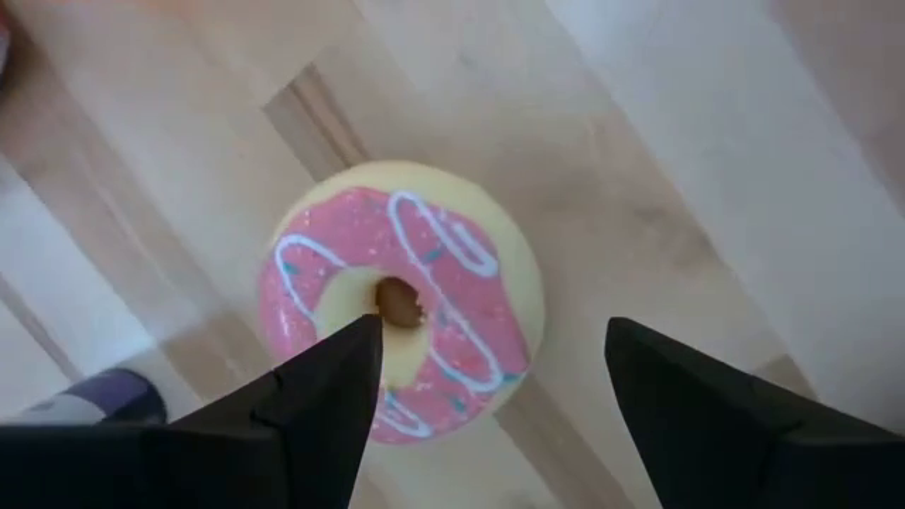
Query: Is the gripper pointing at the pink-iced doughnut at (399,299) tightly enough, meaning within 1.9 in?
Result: yes
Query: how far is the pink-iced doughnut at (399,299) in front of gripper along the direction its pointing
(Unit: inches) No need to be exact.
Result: 1
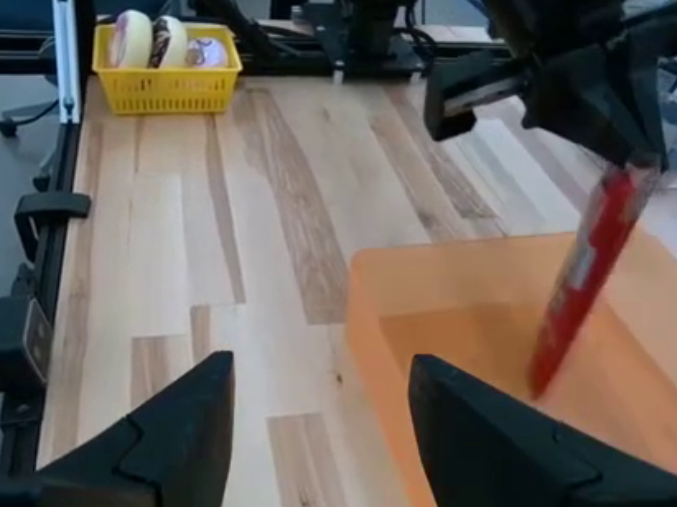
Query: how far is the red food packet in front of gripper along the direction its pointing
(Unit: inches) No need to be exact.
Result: 8
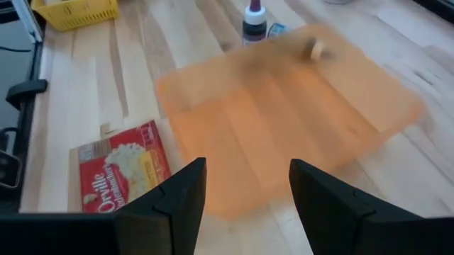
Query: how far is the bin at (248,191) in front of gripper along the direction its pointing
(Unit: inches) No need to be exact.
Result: 5
